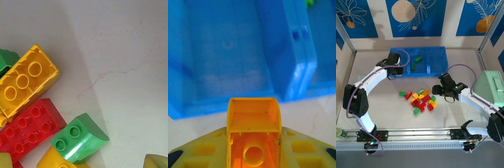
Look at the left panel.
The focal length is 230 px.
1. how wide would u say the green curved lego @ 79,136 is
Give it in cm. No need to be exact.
4
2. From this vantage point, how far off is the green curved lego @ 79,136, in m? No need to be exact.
0.17
